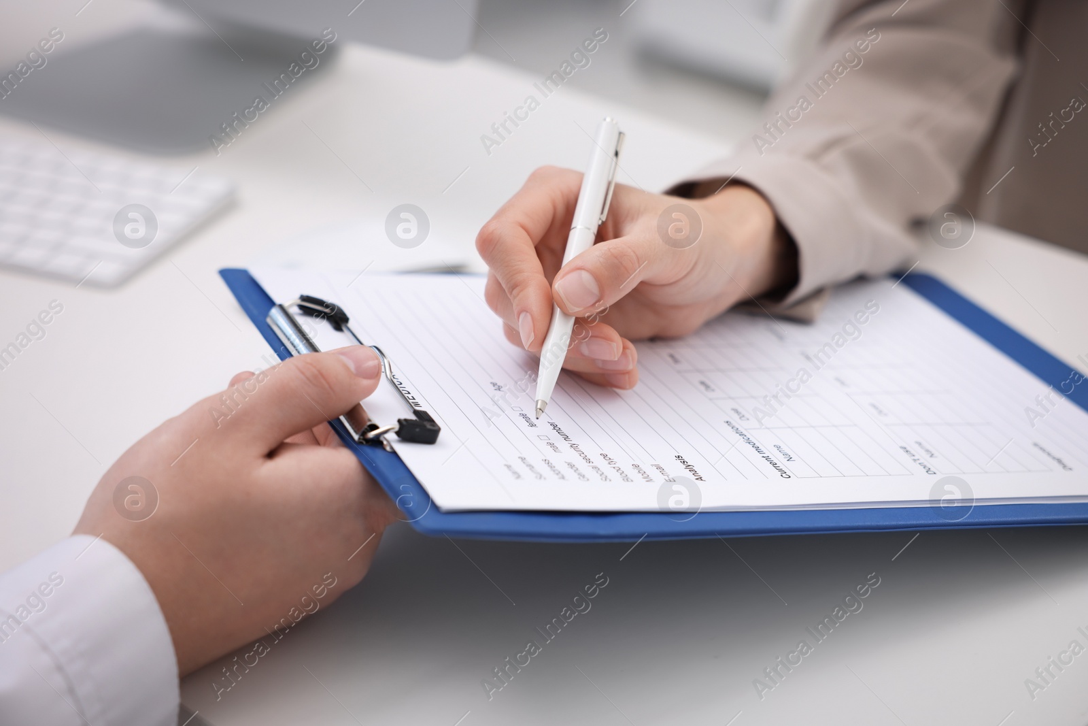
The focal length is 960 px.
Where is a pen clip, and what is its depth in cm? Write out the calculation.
Position in the image: (612, 179)
Opposite edges: (602, 223), (623, 132)
Apparent span = √((623 − 602)² + (223 − 132)²) = 93 px
True span ≈ 4.1 cm
Distance from the camera = focal length × true span ÷ apparent span = 960 × 4.1 ÷ 93 = 42.3 cm
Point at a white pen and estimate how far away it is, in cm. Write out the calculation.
Position in the image: (578, 246)
Opposite edges: (536, 416), (613, 120)
Apparent span = √((613 − 536)² + (416 − 120)²) = 306 px
True span ≈ 12.9 cm
Distance from the camera = focal length × true span ÷ apparent span = 960 × 12.9 ÷ 306 = 40.5 cm
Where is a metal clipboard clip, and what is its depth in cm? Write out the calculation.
Position in the image: (357, 413)
Opposite edges: (285, 304), (418, 443)
Apparent span = √((418 − 285)² + (443 − 304)²) = 192 px
True span ≈ 7.1 cm
Distance from the camera = focal length × true span ÷ apparent span = 960 × 7.1 ÷ 192 = 35.5 cm
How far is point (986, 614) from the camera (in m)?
0.374
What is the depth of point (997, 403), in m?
0.454
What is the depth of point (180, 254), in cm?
50.9
